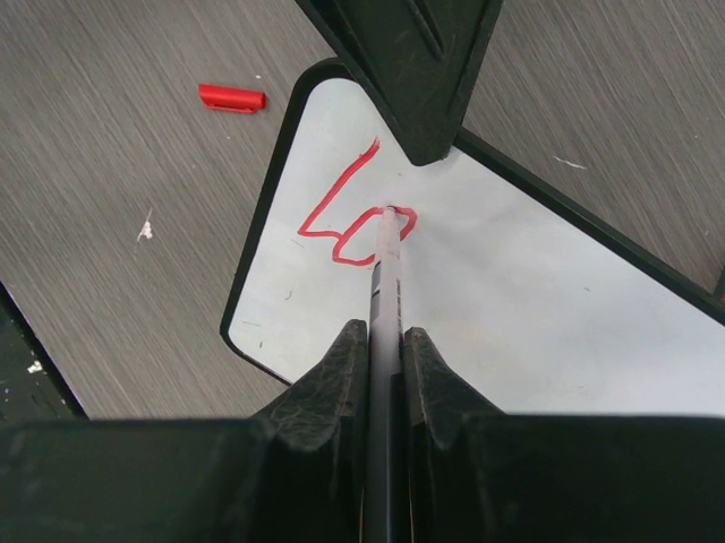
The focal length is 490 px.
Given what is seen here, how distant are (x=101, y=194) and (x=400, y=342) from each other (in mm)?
284

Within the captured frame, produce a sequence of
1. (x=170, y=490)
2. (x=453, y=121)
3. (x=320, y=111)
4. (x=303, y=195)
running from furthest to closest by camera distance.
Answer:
(x=303, y=195) > (x=320, y=111) > (x=453, y=121) > (x=170, y=490)

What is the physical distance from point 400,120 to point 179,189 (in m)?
0.23

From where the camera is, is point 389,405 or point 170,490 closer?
point 170,490

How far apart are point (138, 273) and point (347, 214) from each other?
20.4 centimetres

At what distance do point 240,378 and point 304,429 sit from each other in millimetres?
279

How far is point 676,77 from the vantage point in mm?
331

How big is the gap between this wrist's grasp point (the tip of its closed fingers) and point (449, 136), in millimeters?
64

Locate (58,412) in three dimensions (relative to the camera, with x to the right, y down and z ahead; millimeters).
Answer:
(-204, 95, 341)

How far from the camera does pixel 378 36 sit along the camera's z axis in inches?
5.16

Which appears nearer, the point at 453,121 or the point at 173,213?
the point at 453,121

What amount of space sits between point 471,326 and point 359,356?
103mm

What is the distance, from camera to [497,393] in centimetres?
22.9

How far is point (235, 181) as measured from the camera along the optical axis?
1.106 feet

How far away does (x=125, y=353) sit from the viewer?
34.1cm

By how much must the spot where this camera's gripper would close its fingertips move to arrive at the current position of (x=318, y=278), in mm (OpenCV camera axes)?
(-28, -16, 82)

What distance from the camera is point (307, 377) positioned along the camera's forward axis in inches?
4.06

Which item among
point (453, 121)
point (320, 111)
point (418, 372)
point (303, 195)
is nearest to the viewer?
point (418, 372)

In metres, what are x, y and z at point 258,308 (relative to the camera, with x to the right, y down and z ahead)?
(-0.055, 0.020, 0.269)

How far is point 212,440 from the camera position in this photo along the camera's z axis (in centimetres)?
3.4

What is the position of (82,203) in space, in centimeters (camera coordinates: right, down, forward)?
(-18.6, -4.6, 33.9)

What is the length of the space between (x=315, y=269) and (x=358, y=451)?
0.464 ft

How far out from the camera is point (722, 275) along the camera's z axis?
33.2 centimetres

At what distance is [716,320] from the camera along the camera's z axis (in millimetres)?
159

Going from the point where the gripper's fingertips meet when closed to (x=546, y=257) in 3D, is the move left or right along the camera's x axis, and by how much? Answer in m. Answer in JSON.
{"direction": "right", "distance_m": 0.058}

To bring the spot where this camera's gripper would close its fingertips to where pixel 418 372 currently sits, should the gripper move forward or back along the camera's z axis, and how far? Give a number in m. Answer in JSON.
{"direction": "back", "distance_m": 0.046}
